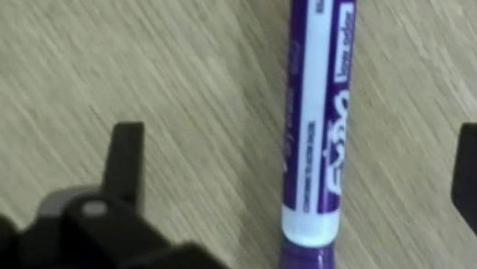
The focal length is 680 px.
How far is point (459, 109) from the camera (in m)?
0.204
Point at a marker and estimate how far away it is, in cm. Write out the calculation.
Position in the image: (317, 93)
Edge pixels: (287, 112), (347, 116)
Size in the image = sqrt((347 - 287)**2 + (116 - 112)**2) = 60 px
Actual size ~ 1.6 cm
Depth = focal length * actual size / size in the image = 680 * 1.6 / 60 = 18.1 cm
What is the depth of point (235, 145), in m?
0.203
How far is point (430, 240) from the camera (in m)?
0.215
